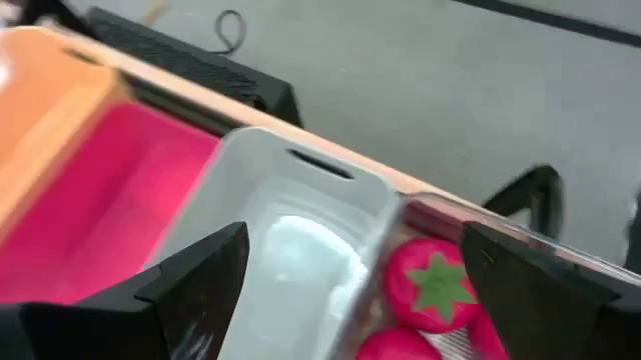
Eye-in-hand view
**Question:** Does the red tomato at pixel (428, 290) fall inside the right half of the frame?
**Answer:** yes

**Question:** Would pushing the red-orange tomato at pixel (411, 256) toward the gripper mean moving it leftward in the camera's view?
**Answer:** yes

